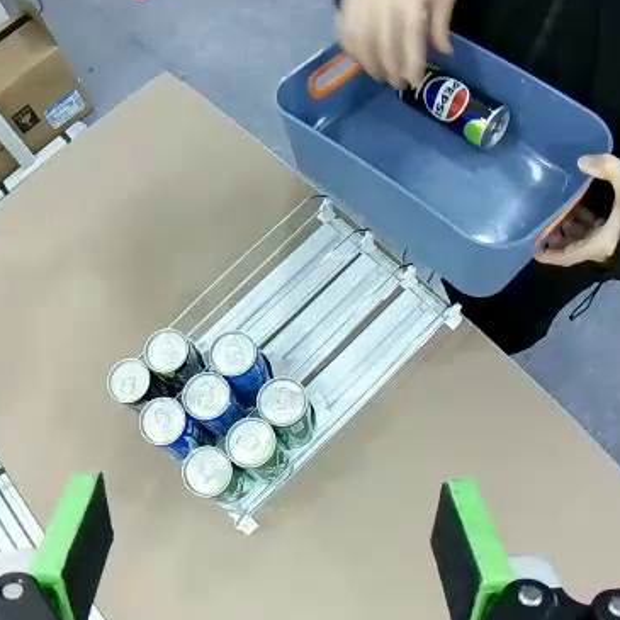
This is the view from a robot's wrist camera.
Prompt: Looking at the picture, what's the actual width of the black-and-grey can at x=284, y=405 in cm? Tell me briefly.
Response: From the image, the width of the black-and-grey can at x=284, y=405 is estimated at 4.6 cm.

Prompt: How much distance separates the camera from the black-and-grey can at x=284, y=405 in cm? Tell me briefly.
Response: Relative to the camera, the black-and-grey can at x=284, y=405 sits at a depth of 61.3 cm.

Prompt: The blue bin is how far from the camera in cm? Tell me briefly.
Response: The blue bin sits 55.8 cm from the camera.

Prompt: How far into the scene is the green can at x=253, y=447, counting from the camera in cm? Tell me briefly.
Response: The z-distance from the camera to the green can at x=253, y=447 is 60.1 cm.

